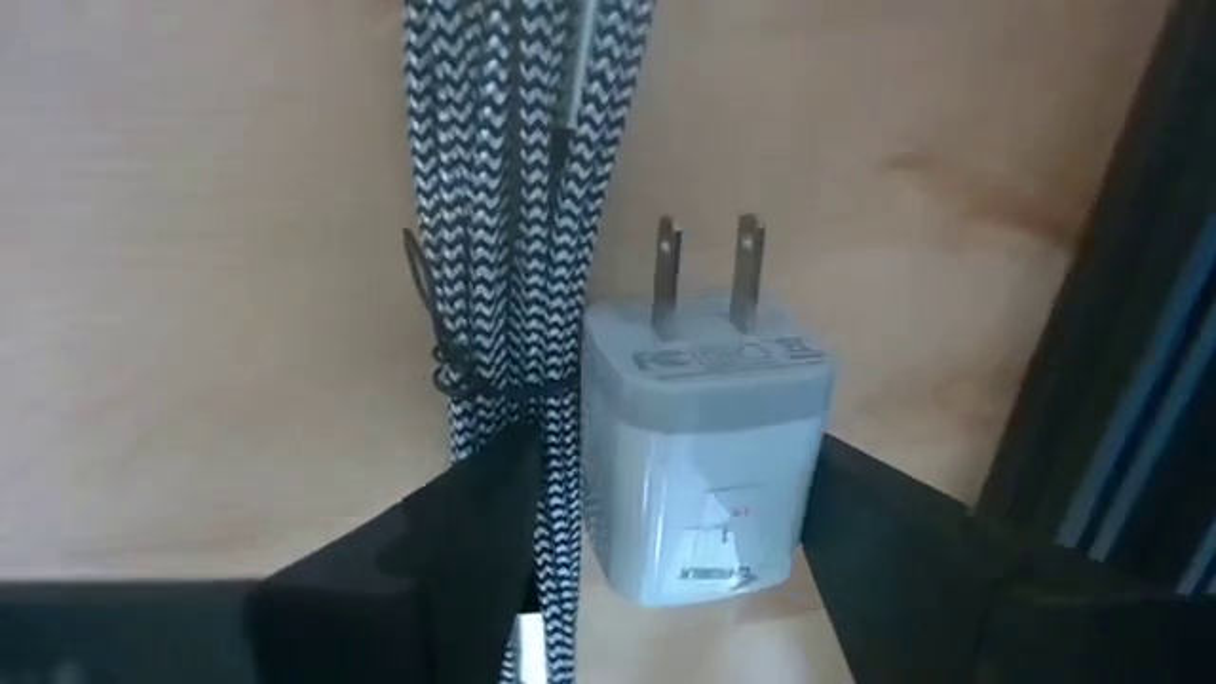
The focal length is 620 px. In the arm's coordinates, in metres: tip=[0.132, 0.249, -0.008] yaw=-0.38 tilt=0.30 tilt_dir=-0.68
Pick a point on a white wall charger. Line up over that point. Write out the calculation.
White wall charger: at (707, 456)
Where the gripper would land: (662, 444)
Offset right in the image ≈ -0.004 m
Offset up in the image ≈ 0.016 m
Image right, in the arm's axes = (cos(yaw), sin(yaw)) = (cos(-0.38), sin(-0.38)) = (0.929, -0.371)
Image up, in the arm's axes = (-sin(yaw), cos(yaw)) = (0.371, 0.929)
Move = offset right × image right + offset up × image up = -0.004 × (0.929, -0.371) + 0.016 × (0.371, 0.929) = (0.002, 0.016) m
New position = tip + move = (0.132, 0.249) + (0.002, 0.016) = (0.134, 0.265) m
Distance to move = √(0.002² + 0.016²) = 0.016 m
Already lined up (within 0.02 m)? 0.016 < 0.02, so yes
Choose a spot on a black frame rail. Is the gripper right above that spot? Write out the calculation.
Black frame rail: at (1121, 342)
Where the gripper would land: (662, 444)
Offset right in the image ≈ 0.095 m
Offset up in the image ≈ 0.011 m
Image right, in the arm's axes = (cos(yaw), sin(yaw)) = (cos(-0.38), sin(-0.38)) = (0.929, -0.371)
Image up, in the arm's axes = (-sin(yaw), cos(yaw)) = (0.371, 0.929)
Move = offset right × image right + offset up × image up = 0.095 × (0.929, -0.371) + 0.011 × (0.371, 0.929) = (0.092, -0.025) m
New position = tip + move = (0.132, 0.249) + (0.092, -0.025) = (0.224, 0.224) m
Distance to move = √(0.092² + (-0.025)²) = 0.095 m
Lined up (within 0.02 m)? 0.095 ≥ 0.02, so no
